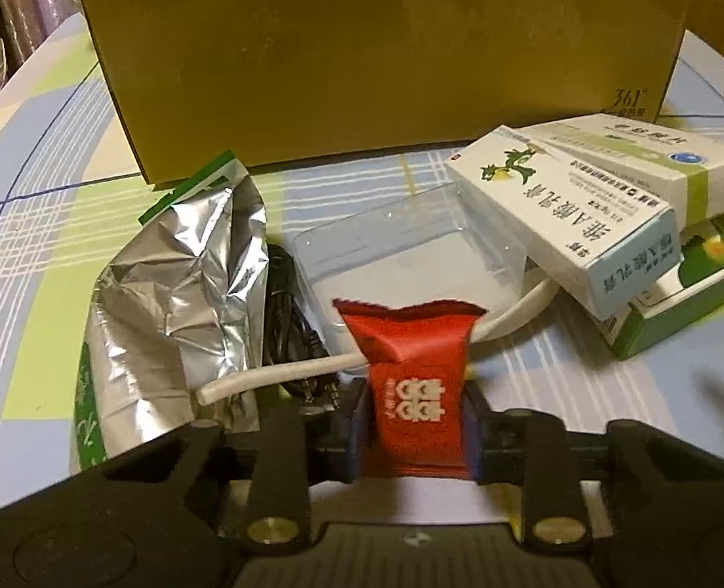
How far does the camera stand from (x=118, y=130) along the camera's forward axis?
1.017 feet

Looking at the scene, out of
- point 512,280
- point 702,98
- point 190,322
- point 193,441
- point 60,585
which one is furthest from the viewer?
point 702,98

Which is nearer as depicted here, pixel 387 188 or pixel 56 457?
pixel 56 457

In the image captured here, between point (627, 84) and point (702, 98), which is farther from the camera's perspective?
point (702, 98)

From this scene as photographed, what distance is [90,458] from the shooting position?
0.127m

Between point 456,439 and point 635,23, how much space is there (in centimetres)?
23.3

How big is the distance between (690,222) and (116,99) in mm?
271

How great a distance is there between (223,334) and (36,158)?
26.6cm

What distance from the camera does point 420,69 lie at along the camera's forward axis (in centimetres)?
22.5

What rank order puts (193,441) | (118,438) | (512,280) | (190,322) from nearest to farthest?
(193,441) → (118,438) → (190,322) → (512,280)

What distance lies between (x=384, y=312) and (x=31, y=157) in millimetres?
325

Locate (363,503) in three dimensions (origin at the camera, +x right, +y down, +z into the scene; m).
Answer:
(-0.001, 0.070, 0.154)

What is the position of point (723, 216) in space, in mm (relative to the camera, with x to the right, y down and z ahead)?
(166, -35, 181)

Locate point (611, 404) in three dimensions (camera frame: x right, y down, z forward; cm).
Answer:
(9.3, 4.3, 16.6)

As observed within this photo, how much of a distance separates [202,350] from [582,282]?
12.4 cm

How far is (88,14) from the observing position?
0.175 meters

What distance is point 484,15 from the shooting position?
0.202 m

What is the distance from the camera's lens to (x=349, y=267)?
22.0cm

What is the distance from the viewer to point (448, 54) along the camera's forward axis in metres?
0.219

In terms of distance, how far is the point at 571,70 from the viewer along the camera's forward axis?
230mm

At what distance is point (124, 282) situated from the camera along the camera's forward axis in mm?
158

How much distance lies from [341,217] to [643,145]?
0.485 ft

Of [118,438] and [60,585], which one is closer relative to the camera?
[60,585]
